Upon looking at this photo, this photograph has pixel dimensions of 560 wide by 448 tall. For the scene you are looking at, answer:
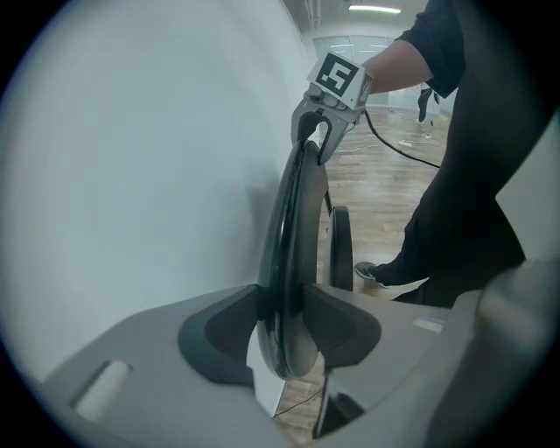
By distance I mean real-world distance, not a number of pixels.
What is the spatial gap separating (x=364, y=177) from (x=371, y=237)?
767mm

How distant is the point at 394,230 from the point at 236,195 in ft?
4.037

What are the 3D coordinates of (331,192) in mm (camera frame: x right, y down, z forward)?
(547, -300, 1316)

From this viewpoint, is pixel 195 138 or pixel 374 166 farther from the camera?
pixel 374 166

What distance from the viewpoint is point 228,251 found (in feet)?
0.700

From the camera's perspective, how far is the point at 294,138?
23.8 centimetres

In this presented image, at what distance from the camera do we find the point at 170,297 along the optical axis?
0.380 feet

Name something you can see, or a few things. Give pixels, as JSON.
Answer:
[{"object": "seat panel", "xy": [340, 248]}]

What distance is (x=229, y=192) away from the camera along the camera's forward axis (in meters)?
0.217

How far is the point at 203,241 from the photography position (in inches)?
6.62

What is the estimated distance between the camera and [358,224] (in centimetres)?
102.7

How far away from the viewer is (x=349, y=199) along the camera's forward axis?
3.914ft

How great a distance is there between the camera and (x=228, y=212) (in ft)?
0.706

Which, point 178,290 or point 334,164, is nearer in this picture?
point 178,290

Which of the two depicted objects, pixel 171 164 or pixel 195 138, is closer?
pixel 171 164

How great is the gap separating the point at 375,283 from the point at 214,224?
43.68 inches

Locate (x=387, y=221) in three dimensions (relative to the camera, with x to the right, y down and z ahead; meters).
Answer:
(0.930, 0.011, 0.952)

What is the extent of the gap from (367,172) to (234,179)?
1641 millimetres
